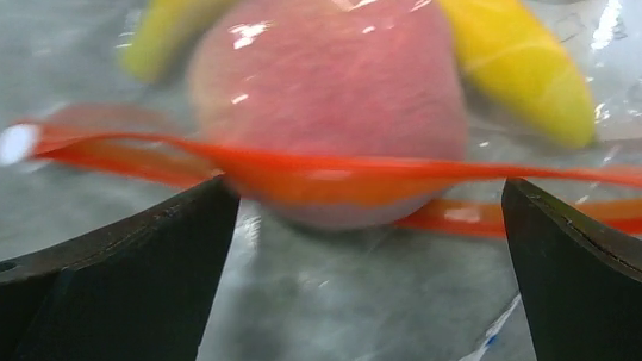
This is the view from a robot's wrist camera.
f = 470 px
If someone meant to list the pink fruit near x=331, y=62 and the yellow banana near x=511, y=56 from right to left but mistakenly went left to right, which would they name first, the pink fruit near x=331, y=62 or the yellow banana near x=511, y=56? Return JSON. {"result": "the pink fruit"}
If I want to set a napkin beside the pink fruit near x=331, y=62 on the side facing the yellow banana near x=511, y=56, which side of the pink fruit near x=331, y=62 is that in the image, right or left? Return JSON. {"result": "right"}
